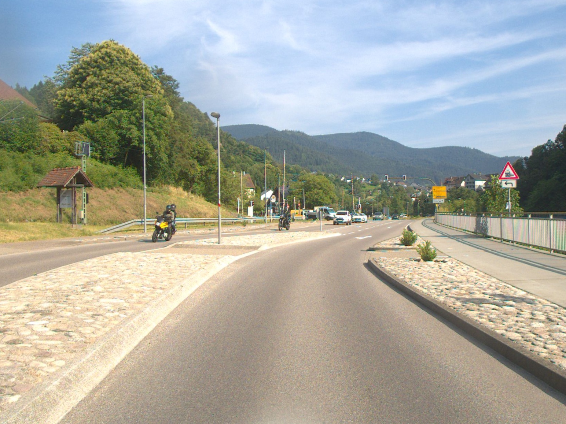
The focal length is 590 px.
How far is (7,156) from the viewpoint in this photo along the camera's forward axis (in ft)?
175

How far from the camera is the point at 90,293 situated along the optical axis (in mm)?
9336

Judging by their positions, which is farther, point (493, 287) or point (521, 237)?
point (521, 237)

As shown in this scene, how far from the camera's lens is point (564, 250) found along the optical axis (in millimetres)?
16809

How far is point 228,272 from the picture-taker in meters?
16.0

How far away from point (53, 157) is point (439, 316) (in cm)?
5726

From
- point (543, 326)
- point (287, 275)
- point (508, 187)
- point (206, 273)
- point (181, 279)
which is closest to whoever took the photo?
point (543, 326)

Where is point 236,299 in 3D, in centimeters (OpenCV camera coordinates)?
(-81, 146, 1048)

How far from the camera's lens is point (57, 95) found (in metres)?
73.8

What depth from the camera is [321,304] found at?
9726 millimetres

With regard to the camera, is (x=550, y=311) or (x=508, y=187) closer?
(x=550, y=311)

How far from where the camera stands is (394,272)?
14.2 metres

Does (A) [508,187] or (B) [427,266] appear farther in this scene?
(A) [508,187]

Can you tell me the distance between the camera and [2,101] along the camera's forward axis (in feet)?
215

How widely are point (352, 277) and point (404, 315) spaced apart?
19.8 feet

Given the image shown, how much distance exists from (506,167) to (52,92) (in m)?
62.3

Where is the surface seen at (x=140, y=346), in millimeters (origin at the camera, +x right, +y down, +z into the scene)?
(-1523, 1382, 6439)

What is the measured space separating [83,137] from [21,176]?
52.7 ft

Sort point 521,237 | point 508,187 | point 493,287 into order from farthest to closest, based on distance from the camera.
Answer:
point 508,187 → point 521,237 → point 493,287

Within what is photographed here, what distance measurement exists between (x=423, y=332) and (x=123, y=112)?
6735 cm

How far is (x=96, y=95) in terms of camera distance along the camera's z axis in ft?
229

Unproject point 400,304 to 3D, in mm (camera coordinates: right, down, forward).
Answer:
(1944, 1465, 9761)

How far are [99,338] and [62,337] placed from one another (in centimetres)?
36
